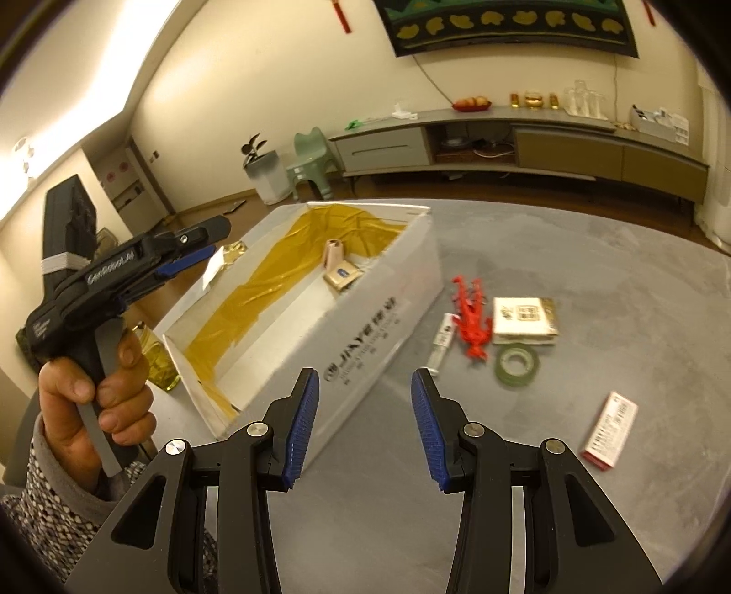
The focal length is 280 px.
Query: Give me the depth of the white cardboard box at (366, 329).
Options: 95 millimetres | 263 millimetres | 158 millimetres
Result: 263 millimetres
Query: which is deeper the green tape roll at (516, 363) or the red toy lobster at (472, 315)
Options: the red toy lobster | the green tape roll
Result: the red toy lobster
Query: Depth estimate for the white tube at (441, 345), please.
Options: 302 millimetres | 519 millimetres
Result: 302 millimetres
